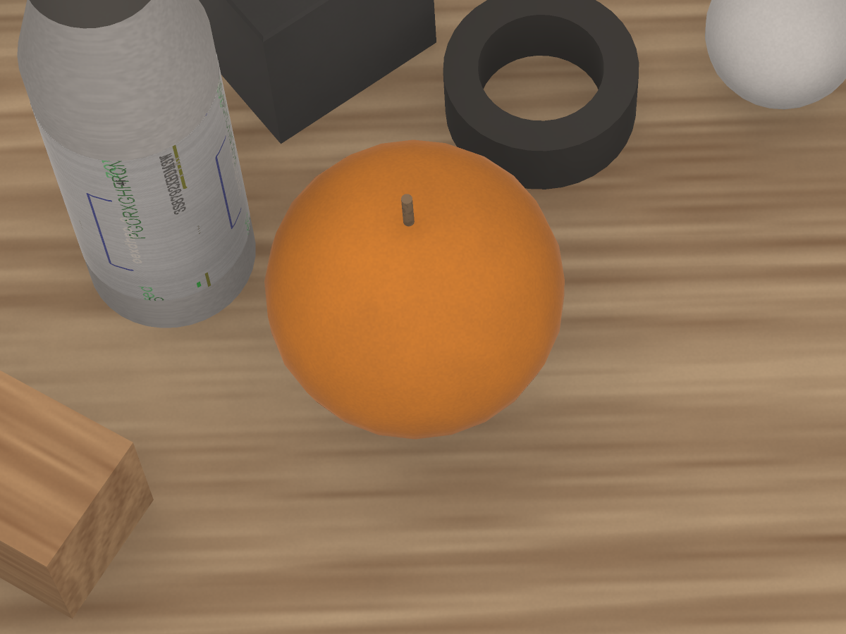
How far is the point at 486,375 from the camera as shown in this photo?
1.768 feet

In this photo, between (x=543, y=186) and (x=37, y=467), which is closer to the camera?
(x=37, y=467)

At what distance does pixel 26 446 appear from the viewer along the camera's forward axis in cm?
54.7

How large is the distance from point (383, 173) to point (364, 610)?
10.3 cm

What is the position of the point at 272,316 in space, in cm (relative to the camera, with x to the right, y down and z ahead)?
(-3.5, 0.0, 55.3)

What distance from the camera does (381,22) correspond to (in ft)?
1.991

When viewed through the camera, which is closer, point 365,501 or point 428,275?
point 428,275

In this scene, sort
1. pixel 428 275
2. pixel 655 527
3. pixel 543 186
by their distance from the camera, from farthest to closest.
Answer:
pixel 543 186
pixel 655 527
pixel 428 275

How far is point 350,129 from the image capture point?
2.042ft

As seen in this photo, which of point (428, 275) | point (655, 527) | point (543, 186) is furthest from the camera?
point (543, 186)

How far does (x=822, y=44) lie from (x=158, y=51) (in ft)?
0.580

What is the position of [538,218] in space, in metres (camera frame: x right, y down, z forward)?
(0.027, -0.023, 0.551)

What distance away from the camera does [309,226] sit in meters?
0.542

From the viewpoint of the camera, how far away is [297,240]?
544mm

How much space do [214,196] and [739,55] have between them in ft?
0.452

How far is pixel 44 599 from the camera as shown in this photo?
562mm

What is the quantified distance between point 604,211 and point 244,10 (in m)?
0.105

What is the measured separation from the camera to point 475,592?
1.846ft

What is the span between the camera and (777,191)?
1.998ft

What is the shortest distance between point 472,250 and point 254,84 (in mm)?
102

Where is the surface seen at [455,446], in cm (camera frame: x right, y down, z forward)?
(0.8, 3.2, 58.0)

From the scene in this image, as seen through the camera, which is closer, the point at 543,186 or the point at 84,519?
the point at 84,519

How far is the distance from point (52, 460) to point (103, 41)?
104 millimetres
